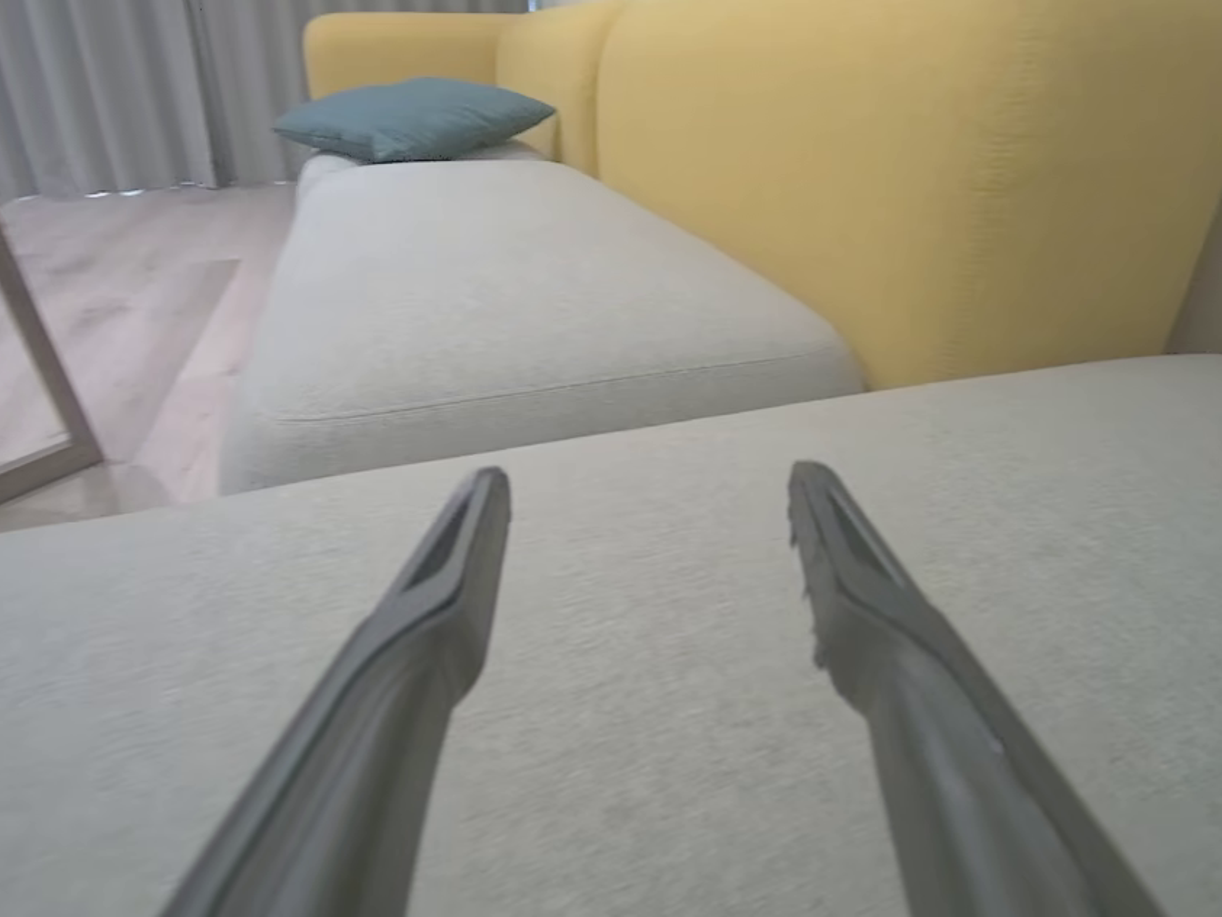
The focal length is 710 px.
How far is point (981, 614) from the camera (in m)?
0.267
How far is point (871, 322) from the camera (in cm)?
70.6
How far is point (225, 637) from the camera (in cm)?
26.2
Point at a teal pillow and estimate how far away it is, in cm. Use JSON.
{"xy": [417, 121], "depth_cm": 148.2}
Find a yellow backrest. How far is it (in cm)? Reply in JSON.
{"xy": [926, 121], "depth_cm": 60.3}
